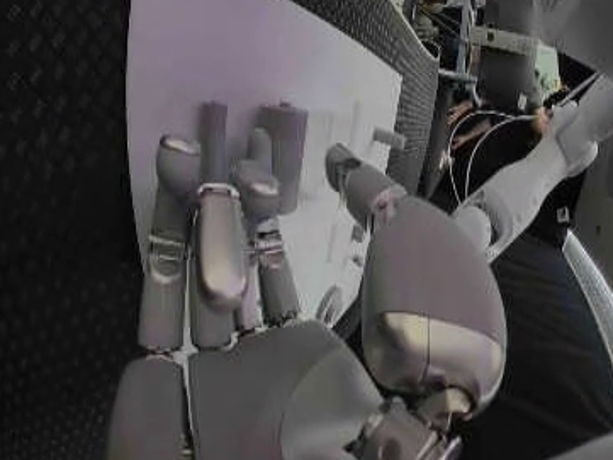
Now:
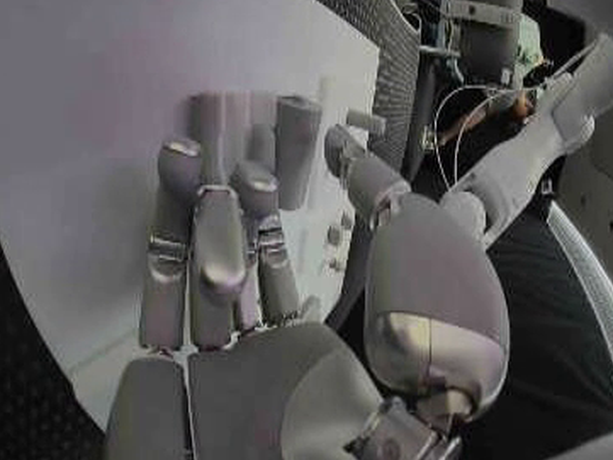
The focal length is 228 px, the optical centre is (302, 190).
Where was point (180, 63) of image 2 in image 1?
[260, 79]
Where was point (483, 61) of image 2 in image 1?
[500, 86]
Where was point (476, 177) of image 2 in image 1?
[485, 194]
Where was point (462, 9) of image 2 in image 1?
[481, 35]
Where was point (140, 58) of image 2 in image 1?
[234, 72]
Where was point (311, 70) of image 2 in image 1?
[345, 92]
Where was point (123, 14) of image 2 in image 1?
[225, 39]
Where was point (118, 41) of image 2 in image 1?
[221, 57]
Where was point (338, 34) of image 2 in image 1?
[367, 64]
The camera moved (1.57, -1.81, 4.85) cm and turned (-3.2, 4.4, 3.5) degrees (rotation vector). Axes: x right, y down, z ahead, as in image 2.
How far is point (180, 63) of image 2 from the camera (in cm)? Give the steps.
In image 1: (260, 79)
Lens distortion: too large to triangulate
Depth ~ 9.8 cm
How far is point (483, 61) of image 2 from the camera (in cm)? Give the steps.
In image 1: (500, 86)
Lens distortion: too large to triangulate
Depth ~ 88.4 cm
